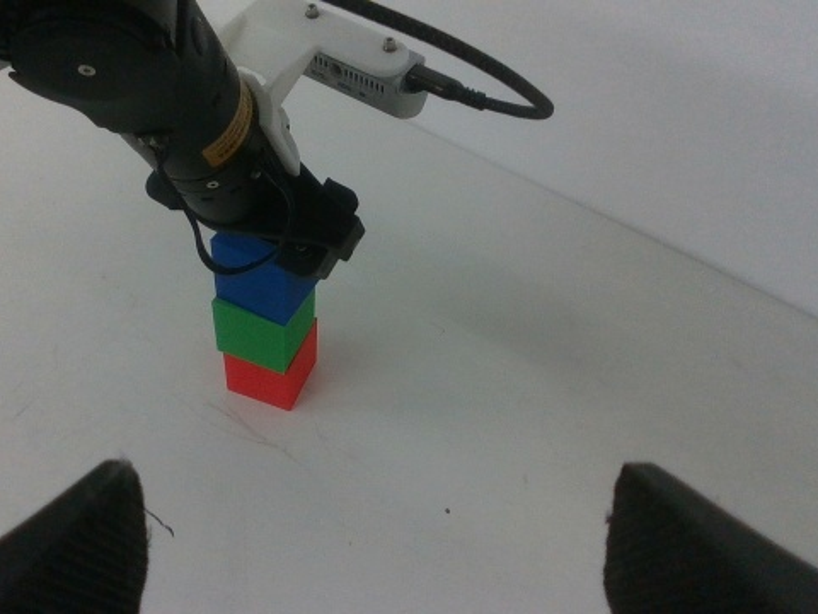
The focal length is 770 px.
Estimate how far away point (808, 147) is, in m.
0.572
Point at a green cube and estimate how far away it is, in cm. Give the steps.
Pixel: (258, 340)
Endpoints: (216, 338), (306, 331)
Apparent size = √((306 − 216)² + (338 − 331)²) = 90 px
Physical size ≈ 6.0 cm
Depth = focal length × physical size ÷ apparent size = 770 × 6.0 ÷ 90 = 51.3 cm
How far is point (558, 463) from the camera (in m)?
0.548
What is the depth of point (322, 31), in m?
0.357
